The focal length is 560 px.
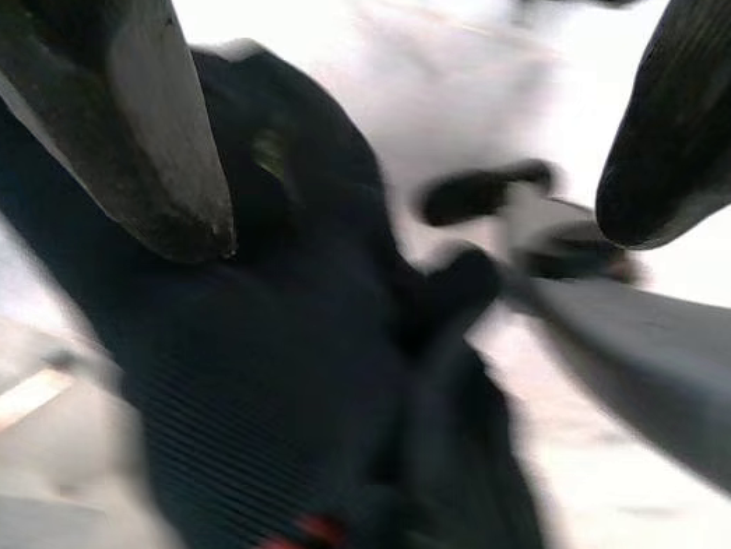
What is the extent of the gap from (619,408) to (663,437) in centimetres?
2.8

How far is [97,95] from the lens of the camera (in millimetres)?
59

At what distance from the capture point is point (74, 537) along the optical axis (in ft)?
2.971

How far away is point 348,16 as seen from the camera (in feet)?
2.158

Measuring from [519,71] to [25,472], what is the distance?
940 mm

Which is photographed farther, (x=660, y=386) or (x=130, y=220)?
(x=660, y=386)

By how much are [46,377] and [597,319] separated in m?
0.810

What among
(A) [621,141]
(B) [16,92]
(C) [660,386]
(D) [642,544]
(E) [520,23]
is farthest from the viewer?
(D) [642,544]

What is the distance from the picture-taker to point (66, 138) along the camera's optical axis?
0.062 meters

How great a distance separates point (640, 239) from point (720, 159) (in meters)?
0.025

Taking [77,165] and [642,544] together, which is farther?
[642,544]

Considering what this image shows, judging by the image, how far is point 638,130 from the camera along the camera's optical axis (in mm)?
84

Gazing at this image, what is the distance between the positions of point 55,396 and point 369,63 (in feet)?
2.188

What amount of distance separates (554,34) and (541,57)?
2.9 cm

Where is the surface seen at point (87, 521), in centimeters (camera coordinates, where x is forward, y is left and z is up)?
(90.0, 46.0, -40.9)

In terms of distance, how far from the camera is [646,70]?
0.082 metres

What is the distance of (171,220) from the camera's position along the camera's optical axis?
0.265 feet

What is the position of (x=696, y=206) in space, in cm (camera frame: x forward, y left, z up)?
(8.2, -4.9, 1.0)

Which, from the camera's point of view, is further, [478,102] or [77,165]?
[478,102]

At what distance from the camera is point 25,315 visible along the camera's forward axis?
31.07 inches

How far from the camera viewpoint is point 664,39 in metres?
0.076

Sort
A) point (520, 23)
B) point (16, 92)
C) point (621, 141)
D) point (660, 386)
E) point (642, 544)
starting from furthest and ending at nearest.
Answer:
point (642, 544) > point (520, 23) > point (660, 386) > point (621, 141) > point (16, 92)

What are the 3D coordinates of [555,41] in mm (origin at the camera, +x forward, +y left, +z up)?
(652, -222, 272)
